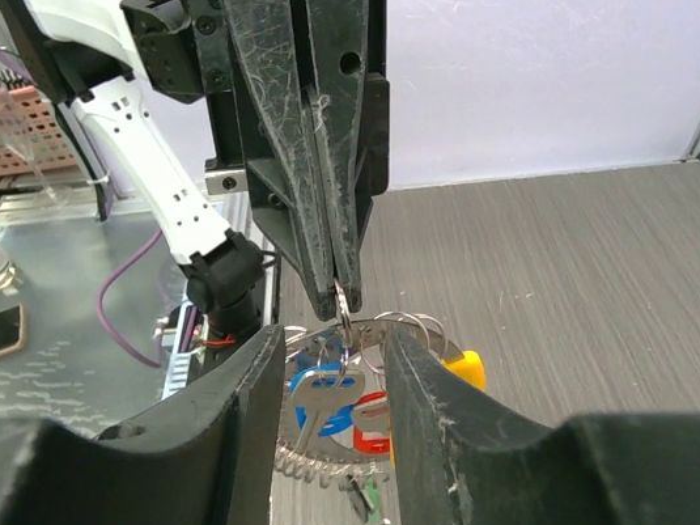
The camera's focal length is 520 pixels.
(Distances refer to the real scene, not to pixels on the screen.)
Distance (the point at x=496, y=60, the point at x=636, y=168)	29.9 cm.
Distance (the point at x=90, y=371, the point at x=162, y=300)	13.1 cm.
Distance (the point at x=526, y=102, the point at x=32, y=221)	84.1 cm.
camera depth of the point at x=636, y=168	84.2 cm.
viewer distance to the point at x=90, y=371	64.1 cm.
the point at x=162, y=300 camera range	71.6 cm.
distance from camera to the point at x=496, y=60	76.5 cm.
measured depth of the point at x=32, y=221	86.3 cm.
